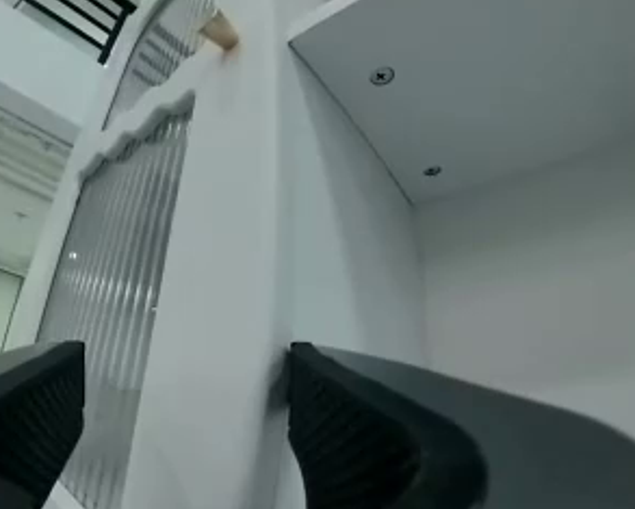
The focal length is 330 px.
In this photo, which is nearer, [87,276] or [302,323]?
[302,323]

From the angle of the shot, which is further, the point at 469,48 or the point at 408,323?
the point at 408,323

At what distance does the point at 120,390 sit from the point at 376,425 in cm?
13.0

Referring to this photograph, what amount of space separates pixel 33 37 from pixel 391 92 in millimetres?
1786

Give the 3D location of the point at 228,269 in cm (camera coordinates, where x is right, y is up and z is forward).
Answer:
(-3.2, -0.6, 12.0)

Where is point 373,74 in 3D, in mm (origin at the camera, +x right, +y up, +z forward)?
(41, 106, 192)

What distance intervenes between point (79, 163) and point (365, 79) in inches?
10.91

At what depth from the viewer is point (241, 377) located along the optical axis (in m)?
0.10

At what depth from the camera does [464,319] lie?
12.13 inches

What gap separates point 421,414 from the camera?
0.07 m

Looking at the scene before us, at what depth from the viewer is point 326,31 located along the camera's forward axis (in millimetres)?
160

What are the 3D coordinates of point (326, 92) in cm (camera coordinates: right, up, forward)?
(1.1, 9.9, 19.5)

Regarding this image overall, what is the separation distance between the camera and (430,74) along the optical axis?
195 mm

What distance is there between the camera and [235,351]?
0.356ft

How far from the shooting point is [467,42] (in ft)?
0.57

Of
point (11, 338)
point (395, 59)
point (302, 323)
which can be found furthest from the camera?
point (11, 338)

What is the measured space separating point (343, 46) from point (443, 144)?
5.00 inches

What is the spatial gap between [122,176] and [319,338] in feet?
0.60

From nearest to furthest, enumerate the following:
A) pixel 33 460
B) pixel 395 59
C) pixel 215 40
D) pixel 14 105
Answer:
1. pixel 33 460
2. pixel 215 40
3. pixel 395 59
4. pixel 14 105

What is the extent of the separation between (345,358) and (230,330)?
0.04m

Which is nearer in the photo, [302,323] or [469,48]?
[302,323]

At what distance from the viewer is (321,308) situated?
0.14 meters

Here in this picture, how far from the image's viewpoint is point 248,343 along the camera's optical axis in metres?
0.11
